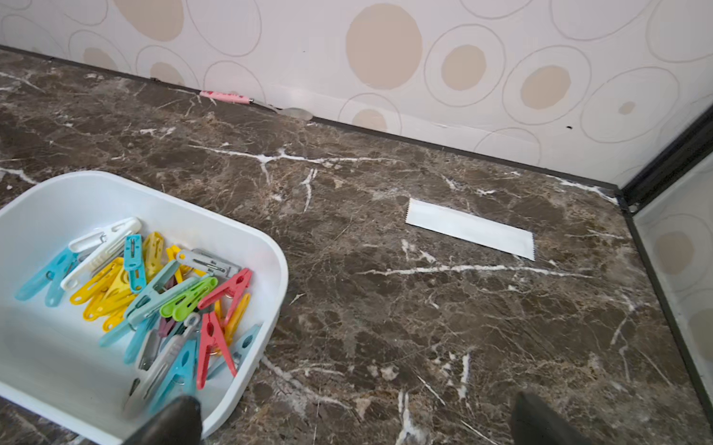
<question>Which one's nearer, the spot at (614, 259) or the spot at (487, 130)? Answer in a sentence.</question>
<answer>Looking at the spot at (614, 259) and the spot at (487, 130), what sits nearer the lens is the spot at (614, 259).</answer>
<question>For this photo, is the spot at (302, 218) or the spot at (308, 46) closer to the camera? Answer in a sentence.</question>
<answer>Of the two, the spot at (302, 218) and the spot at (308, 46), the one nearest the camera is the spot at (302, 218).</answer>
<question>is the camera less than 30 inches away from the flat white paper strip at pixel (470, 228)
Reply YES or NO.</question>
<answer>YES</answer>
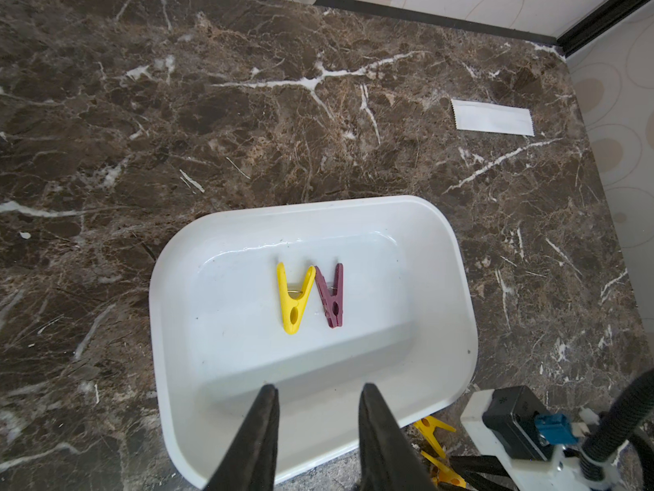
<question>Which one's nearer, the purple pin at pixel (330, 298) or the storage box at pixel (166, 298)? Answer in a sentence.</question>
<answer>Looking at the purple pin at pixel (330, 298) and the storage box at pixel (166, 298), what sits nearer the lens is the storage box.</answer>
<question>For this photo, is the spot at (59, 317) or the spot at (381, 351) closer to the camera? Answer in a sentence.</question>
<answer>Of the two, the spot at (59, 317) and the spot at (381, 351), the one nearest the camera is the spot at (59, 317).</answer>
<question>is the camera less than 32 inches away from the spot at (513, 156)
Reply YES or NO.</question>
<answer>YES</answer>
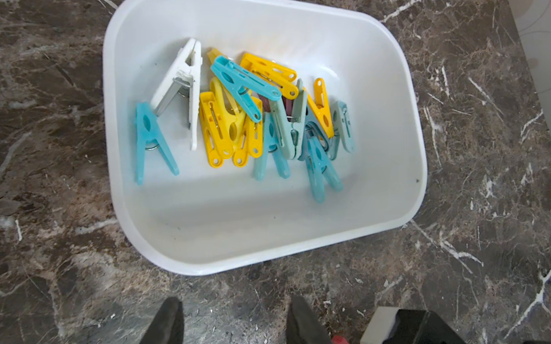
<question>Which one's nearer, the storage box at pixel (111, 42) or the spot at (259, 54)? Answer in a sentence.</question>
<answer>Looking at the storage box at pixel (111, 42) and the spot at (259, 54), what sits nearer the lens is the storage box at pixel (111, 42).</answer>
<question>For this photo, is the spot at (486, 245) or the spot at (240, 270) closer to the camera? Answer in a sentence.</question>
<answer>Of the two, the spot at (486, 245) and the spot at (240, 270), the one nearest the camera is the spot at (240, 270).</answer>
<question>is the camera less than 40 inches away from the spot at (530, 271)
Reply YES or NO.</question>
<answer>YES</answer>
